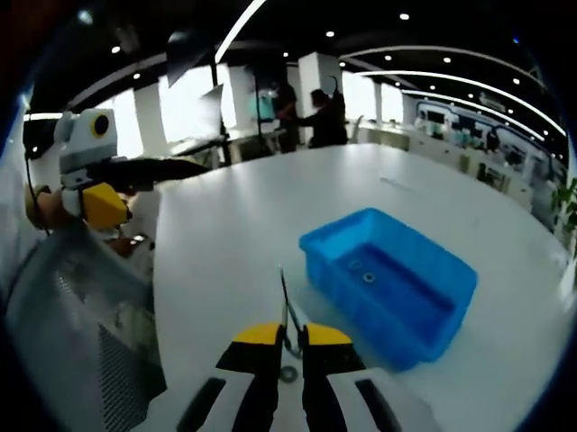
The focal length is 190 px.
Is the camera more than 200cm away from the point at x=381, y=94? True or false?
True.

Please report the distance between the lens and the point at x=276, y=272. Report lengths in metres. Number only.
0.233

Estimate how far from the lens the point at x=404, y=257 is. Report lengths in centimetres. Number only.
20.8

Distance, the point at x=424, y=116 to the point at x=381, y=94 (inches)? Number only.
54.7

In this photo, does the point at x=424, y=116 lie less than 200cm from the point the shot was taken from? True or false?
False.

